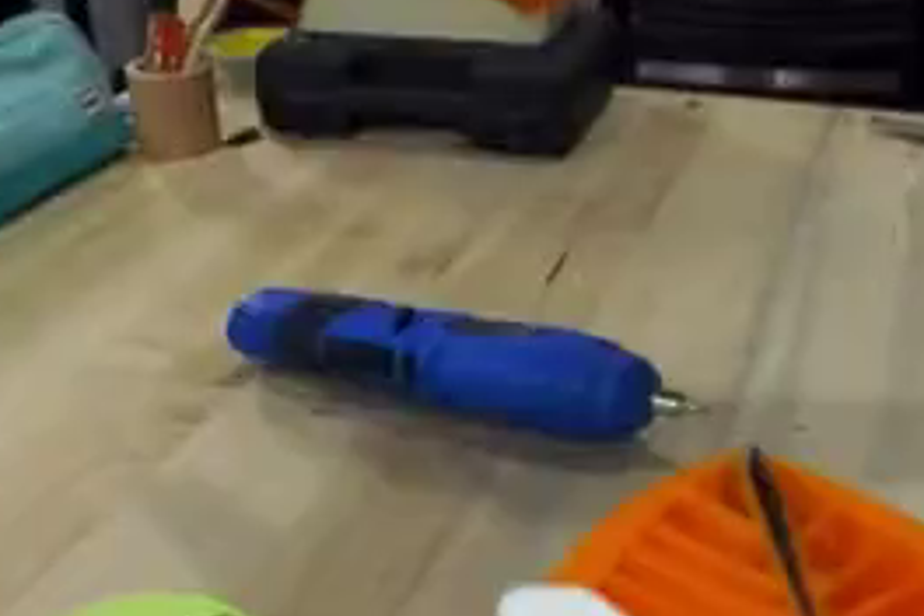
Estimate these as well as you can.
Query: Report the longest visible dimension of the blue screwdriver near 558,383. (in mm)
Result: 217 mm
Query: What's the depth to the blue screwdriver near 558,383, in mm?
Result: 538 mm
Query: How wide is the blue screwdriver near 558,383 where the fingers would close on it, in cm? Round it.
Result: 4 cm
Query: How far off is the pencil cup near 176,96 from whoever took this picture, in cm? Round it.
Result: 87 cm
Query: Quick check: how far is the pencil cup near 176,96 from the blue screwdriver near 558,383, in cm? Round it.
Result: 45 cm
